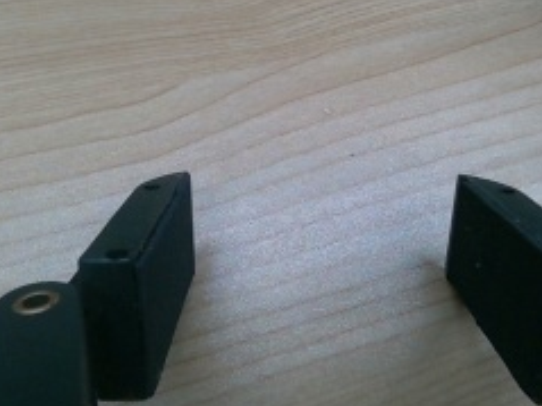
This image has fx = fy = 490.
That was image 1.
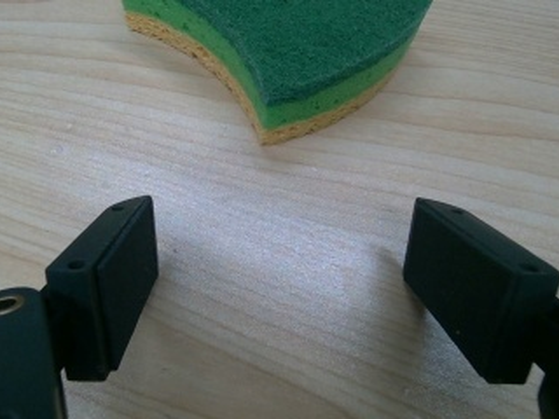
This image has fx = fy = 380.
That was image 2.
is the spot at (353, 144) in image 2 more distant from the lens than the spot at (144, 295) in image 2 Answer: yep
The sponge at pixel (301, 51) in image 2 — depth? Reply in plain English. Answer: 11.4 centimetres, roughly.
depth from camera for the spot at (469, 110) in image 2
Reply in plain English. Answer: About 14.3 centimetres from the camera.
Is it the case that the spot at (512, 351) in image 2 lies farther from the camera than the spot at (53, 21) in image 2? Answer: nope
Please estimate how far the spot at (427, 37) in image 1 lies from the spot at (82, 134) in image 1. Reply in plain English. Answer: Around 10.1 centimetres, point to point.
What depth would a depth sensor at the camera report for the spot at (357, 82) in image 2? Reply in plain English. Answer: 12.3 centimetres or so.
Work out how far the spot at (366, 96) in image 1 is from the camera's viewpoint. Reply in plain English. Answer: Approximately 13.3 centimetres.
